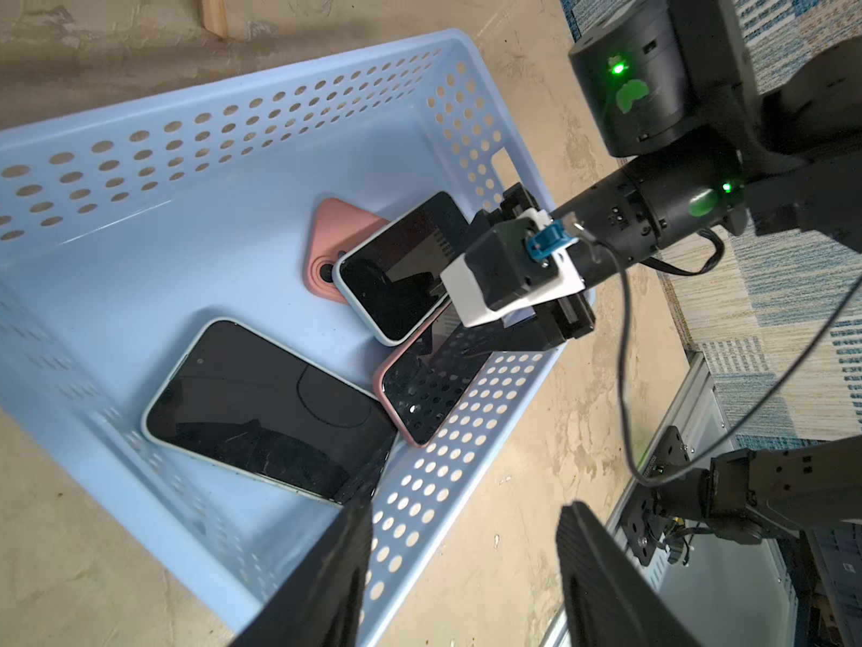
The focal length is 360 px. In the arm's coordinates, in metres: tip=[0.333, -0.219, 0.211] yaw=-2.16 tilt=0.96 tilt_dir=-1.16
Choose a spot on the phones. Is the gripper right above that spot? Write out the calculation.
Phones: pixel (271, 404)
Where the gripper would land: (298, 467)
Offset right in the picture ≈ -0.020 m
Offset up in the picture ≈ 0.036 m
Picture right, in the arm's axes = (cos(yaw), sin(yaw)) = (cos(-2.16), sin(-2.16)) = (-0.556, -0.831)
Picture up, in the arm's axes = (-sin(yaw), cos(yaw)) = (0.831, -0.556)
Move = offset right × picture right + offset up × picture up = -0.020 × (-0.556, -0.831) + 0.036 × (0.831, -0.556) = (0.041, -0.003) m
New position = tip + move = (0.333, -0.219) + (0.041, -0.003) = (0.374, -0.222) m
Distance to move = √(0.041² + (-0.003)²) = 0.041 m
Lined up (within 0.02 m)? 0.041 ≥ 0.02, so no
